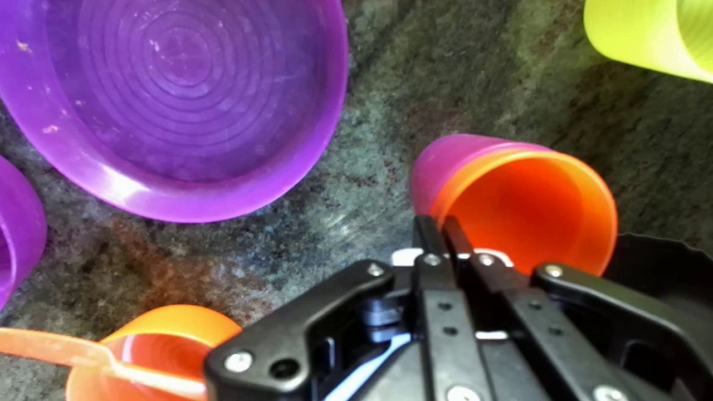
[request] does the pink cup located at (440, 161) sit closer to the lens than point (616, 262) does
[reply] yes
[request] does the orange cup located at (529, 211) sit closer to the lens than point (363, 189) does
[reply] yes
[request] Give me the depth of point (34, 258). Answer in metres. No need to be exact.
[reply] 0.25 metres or so.
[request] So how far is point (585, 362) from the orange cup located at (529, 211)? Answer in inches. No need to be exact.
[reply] Roughly 6 inches.
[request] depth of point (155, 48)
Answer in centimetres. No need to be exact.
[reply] Roughly 23 centimetres from the viewpoint.
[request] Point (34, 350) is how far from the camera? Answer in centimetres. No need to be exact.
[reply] Looks like 22 centimetres.
